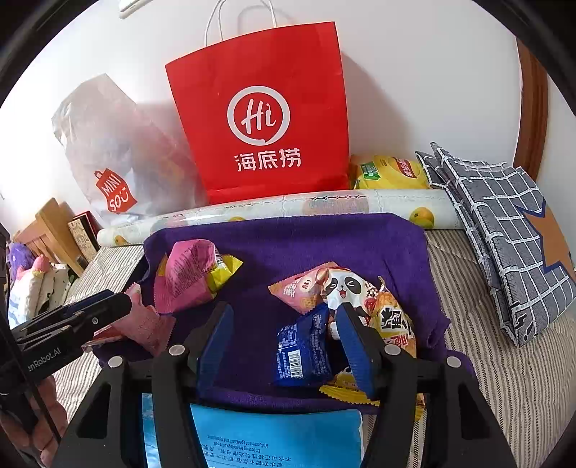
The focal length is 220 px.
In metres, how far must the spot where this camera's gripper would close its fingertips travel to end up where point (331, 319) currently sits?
0.051

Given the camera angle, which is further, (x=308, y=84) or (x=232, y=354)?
(x=308, y=84)

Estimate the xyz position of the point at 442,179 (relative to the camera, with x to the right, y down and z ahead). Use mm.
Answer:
(245, -109, 265)

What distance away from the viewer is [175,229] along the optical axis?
296 mm

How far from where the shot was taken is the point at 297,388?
0.151 m

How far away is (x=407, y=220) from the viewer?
0.235 metres

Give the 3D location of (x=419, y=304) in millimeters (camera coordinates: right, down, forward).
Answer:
(114, 46, 157)

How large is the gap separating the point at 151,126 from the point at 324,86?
28.2 cm

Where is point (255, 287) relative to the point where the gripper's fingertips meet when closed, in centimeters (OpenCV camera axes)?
(-3.3, 0.4, 10.8)

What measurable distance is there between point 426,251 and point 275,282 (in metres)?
0.175

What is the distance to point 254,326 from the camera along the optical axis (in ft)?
0.664

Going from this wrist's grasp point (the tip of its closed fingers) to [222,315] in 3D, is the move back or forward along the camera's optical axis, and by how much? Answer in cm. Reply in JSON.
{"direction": "back", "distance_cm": 3.2}

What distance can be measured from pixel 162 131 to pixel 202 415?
1.350 feet

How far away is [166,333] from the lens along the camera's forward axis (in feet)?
0.647

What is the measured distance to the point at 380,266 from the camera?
225mm

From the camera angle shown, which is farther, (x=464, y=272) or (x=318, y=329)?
(x=464, y=272)

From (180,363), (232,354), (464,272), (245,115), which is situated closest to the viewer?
(180,363)

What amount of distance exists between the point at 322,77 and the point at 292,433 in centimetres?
31.6

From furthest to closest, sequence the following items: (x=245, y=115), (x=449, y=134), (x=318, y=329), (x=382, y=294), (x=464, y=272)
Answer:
(x=449, y=134)
(x=245, y=115)
(x=464, y=272)
(x=318, y=329)
(x=382, y=294)

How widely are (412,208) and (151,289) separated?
1.160 feet

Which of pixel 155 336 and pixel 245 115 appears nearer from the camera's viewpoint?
pixel 155 336

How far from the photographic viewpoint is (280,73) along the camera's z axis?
0.199 metres

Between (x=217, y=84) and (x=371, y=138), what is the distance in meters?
0.273

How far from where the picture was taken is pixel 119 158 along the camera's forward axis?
0.252 meters

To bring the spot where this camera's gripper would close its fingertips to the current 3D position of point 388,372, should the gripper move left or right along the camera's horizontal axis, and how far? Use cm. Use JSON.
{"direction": "right", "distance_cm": 3.6}

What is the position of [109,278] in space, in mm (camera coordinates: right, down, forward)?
(-305, 49, 297)

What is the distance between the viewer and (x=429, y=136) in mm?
312
